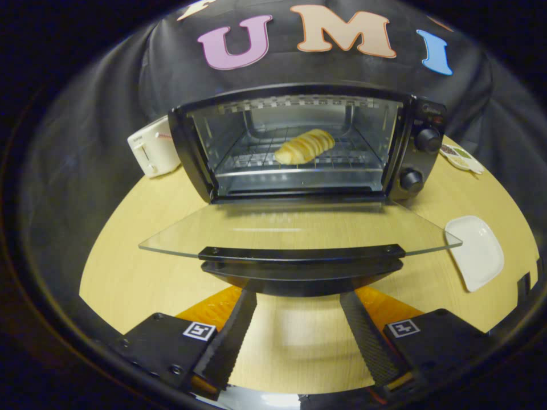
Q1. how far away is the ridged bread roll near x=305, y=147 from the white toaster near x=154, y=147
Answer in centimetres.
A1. ~38.7 centimetres

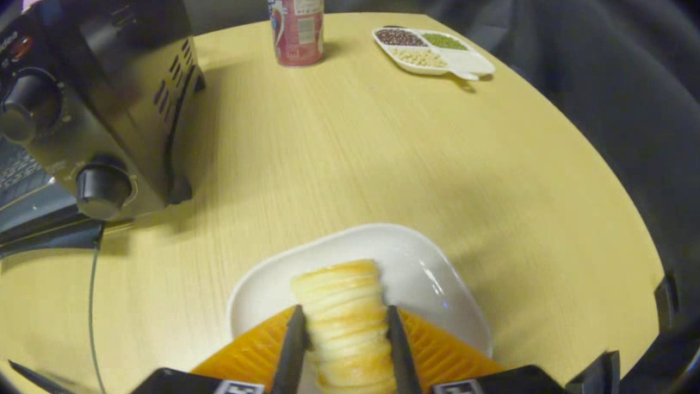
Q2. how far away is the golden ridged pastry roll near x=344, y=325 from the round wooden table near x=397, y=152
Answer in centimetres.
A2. ~16.3 centimetres

